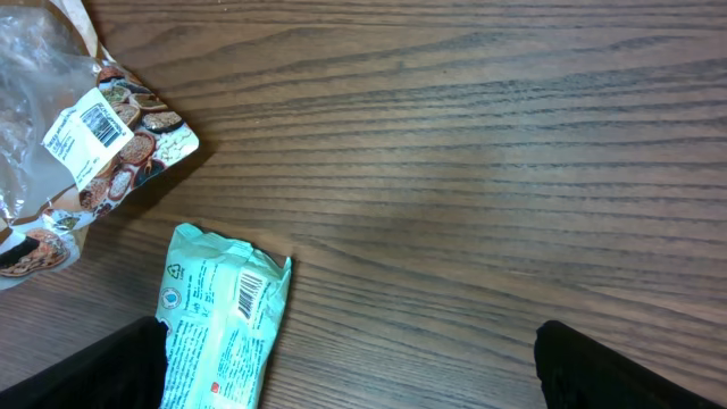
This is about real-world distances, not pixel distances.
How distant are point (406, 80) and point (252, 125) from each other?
94 mm

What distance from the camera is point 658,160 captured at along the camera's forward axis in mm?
168

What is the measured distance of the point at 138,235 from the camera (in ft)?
0.807

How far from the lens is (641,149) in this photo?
169mm

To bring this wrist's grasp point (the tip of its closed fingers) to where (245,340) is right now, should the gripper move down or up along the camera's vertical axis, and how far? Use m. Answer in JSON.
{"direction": "down", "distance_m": 0.043}

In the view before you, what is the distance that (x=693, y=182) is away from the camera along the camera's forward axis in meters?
0.165

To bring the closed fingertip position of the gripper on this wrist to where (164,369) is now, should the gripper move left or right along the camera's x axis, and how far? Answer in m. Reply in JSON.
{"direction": "left", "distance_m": 0.051}

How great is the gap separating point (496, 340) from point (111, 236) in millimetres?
255

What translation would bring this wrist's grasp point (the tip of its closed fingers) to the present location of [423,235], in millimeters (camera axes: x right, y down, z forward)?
(34, -17, 103)

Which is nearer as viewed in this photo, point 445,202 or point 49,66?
point 445,202

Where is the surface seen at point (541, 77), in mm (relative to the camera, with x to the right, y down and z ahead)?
(88, -61, 178)

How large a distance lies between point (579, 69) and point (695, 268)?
105 millimetres

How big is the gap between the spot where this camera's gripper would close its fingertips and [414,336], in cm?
11.8

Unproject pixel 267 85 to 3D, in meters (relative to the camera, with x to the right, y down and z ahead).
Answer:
(-0.054, -0.068, 0.215)

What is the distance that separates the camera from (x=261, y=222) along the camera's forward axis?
0.727 ft

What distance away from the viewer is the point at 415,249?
7.83 inches

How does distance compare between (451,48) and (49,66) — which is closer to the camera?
(451,48)

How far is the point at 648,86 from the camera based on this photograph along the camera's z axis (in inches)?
6.57

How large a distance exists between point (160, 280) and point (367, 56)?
0.637 feet

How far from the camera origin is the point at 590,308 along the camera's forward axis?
0.179 m

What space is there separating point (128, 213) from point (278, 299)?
12.7 cm

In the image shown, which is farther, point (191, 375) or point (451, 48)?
point (191, 375)

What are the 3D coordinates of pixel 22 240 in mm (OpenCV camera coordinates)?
(-211, 24, 228)

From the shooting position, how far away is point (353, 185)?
206 millimetres

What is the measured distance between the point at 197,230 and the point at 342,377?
0.410 ft
